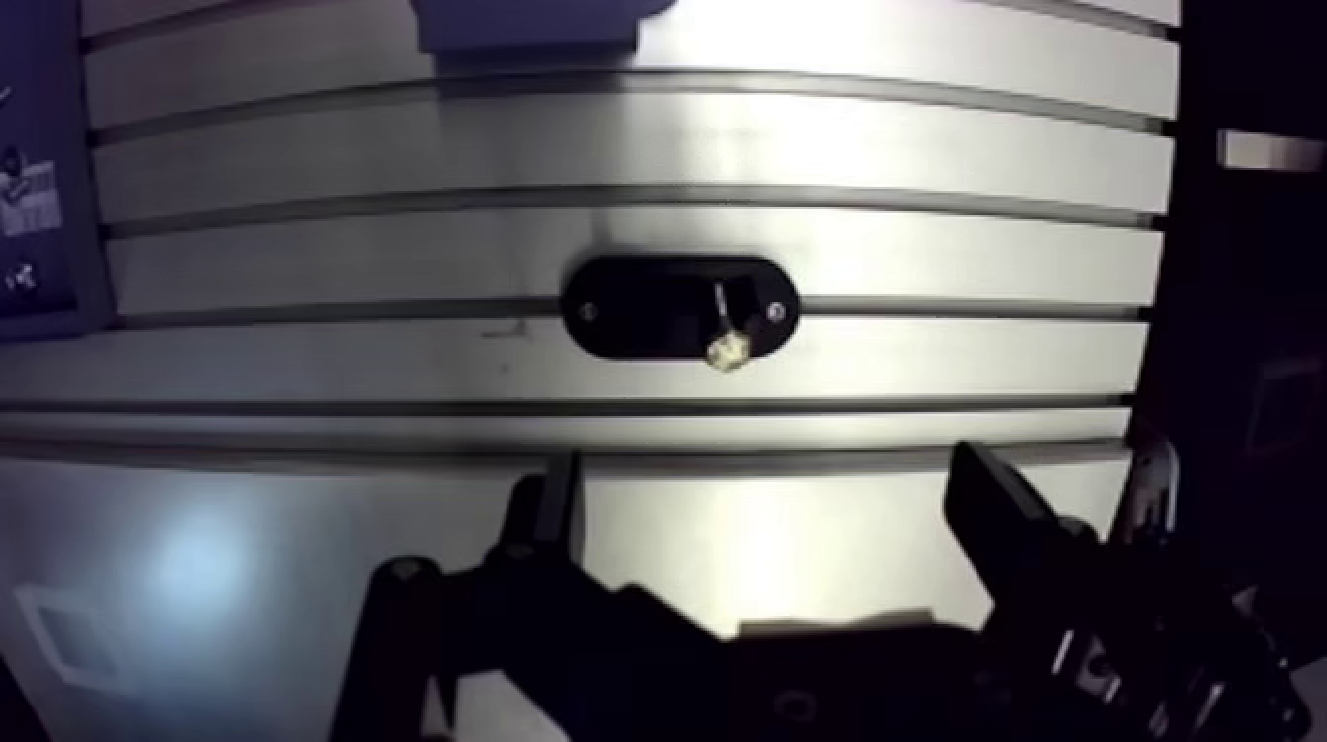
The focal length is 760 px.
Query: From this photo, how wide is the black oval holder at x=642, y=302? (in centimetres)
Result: 4.5cm.
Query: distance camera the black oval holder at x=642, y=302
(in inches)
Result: 12.8in.
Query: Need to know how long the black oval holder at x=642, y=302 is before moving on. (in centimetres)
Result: 10.4cm.
